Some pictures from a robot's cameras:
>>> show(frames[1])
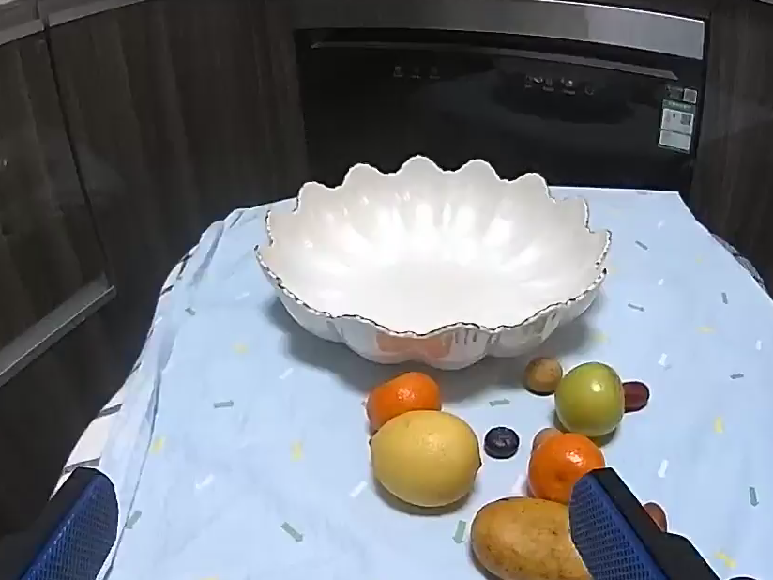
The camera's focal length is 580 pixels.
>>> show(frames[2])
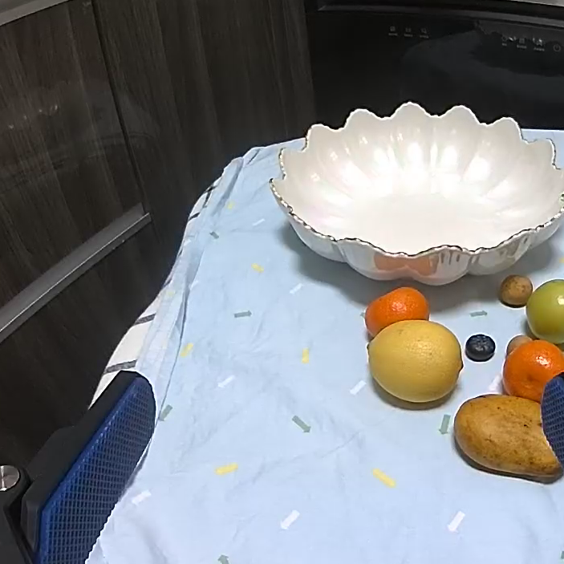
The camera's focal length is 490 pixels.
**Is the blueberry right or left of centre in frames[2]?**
right

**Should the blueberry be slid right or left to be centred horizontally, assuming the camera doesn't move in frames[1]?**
left

